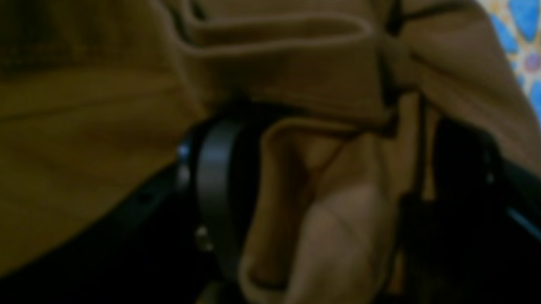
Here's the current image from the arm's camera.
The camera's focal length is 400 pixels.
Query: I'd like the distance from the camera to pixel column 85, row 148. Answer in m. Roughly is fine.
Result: About 0.12 m.
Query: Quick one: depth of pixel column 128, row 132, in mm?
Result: Close to 118 mm.
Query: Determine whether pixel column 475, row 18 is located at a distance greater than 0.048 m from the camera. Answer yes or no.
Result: yes
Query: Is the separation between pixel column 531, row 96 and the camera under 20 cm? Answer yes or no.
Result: yes
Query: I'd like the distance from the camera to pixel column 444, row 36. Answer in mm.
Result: Approximately 99 mm.
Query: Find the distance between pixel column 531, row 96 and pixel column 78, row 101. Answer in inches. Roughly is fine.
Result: Straight line: 5 in.
